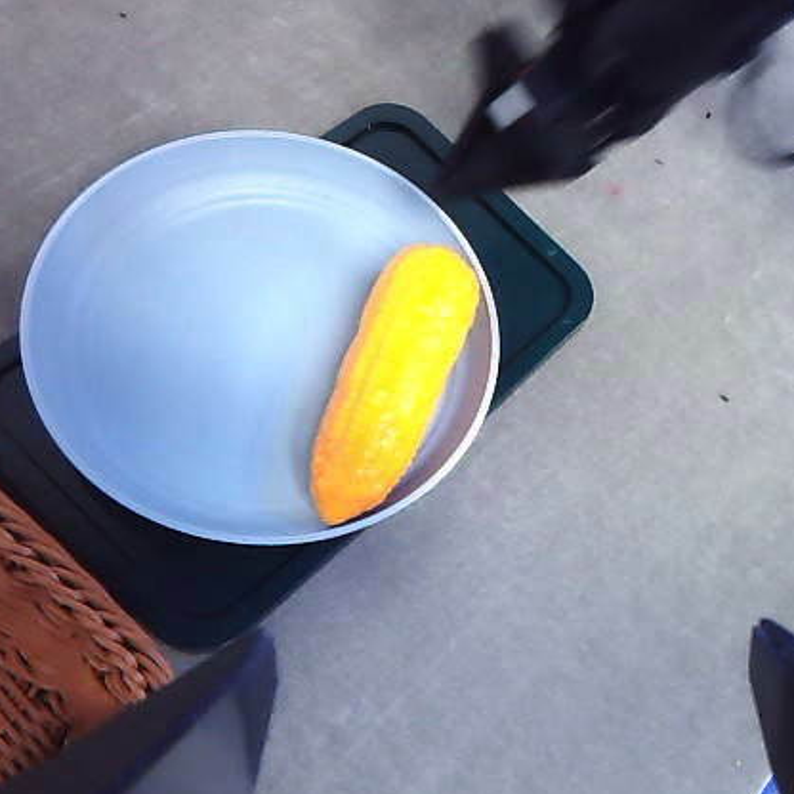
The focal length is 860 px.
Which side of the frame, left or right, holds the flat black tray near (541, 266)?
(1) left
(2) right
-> 2
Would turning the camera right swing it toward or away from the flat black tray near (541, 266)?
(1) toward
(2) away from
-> 1
